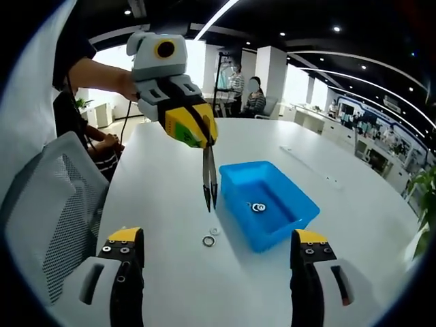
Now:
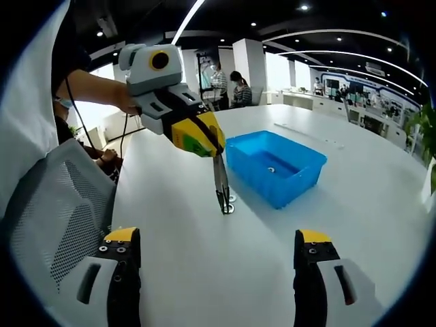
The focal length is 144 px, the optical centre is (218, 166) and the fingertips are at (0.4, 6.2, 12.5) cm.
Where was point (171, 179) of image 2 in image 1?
[164, 181]
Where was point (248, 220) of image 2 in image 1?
[225, 257]
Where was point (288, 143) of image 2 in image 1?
[286, 182]
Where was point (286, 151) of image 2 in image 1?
[282, 190]
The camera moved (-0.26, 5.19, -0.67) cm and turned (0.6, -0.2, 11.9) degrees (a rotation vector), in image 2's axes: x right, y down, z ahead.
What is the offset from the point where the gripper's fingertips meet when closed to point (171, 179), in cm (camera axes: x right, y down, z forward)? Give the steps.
In image 1: (164, 181)
Lens distortion: too large to triangulate
Depth by eye ≈ 27.5 cm
Right of the camera ≈ -9.4 cm
Down from the camera ≈ 2.6 cm
Offset = (right, down, depth) − fingertips = (-9.4, 2.6, 27.5) − (0.4, 6.2, 12.5) = (-9.8, -3.6, 15.0) cm
Between the fingers? no
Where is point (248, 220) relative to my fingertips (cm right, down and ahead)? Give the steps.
In image 1: (225, 257)
Lens distortion: too large to triangulate
Depth by eye ≈ 17.6 cm
Right of the camera ≈ 3.8 cm
Down from the camera ≈ 7.0 cm
Offset = (right, down, depth) − fingertips = (3.8, 7.0, 17.6) − (0.4, 6.2, 12.5) = (3.4, 0.8, 5.1) cm
Between the fingers? no
